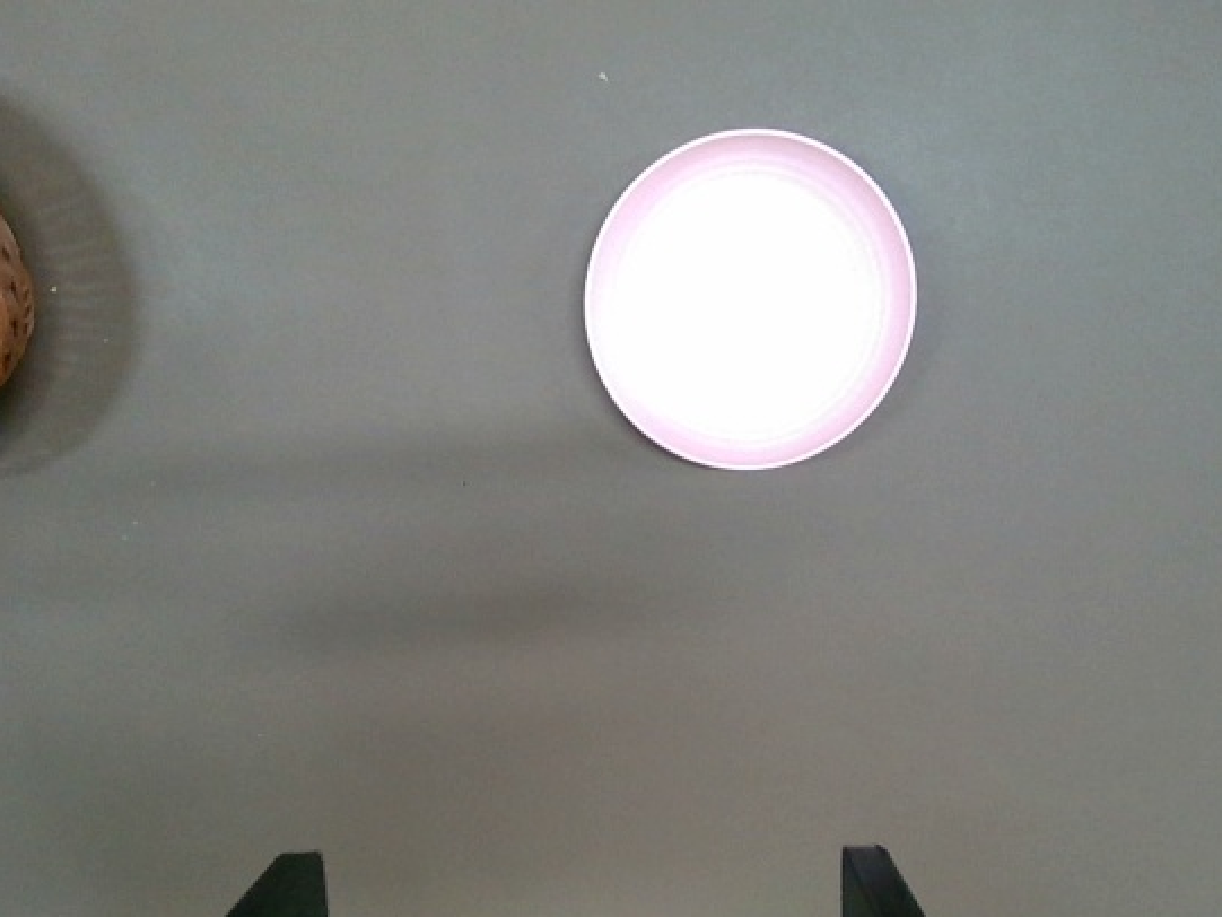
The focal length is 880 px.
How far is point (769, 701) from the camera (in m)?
0.606
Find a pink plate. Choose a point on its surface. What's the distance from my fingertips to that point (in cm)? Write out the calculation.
Where the fingertips would meet: pixel (584, 864), depth ~ 16.4 cm
Pink plate: pixel (751, 272), depth ~ 53.1 cm
Ahead = object depth - fingertip depth = 53.1 - 16.4 = 36.7 cm
Right of the fingertips ~ 7.7 cm
Down from the fingertips ~ -22.6 cm
Straight-line distance = sqrt(ahead**2 + right**2 + down**2) = sqrt(36.7**2 + 7.7**2 + (-22.6)**2) = 43.8 cm
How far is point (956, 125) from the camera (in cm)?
51.1
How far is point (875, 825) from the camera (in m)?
0.625
